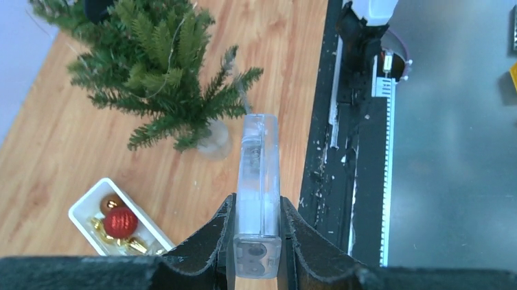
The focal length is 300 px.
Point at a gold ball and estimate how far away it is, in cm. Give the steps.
Location: (110, 202)
Edges: (100, 208), (119, 198)
Size in pixels = √((119 - 100)² + (208 - 198)²) = 21 px
True size ≈ 4.0 cm
Depth = focal length · true size / size in pixels = 300 · 4.0 / 21 = 57.1 cm
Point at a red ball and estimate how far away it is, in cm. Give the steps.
Location: (121, 221)
Edges: (109, 234), (132, 211)
Size in pixels = √((132 - 109)² + (234 - 211)²) = 33 px
True size ≈ 5.4 cm
Depth = focal length · true size / size in pixels = 300 · 5.4 / 33 = 49.1 cm
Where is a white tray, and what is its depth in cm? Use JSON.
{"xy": [84, 209], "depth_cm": 56.4}
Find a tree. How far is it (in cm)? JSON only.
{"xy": [136, 70], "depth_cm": 30.3}
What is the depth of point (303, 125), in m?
0.624
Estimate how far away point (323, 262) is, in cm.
7.4
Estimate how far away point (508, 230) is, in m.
0.510
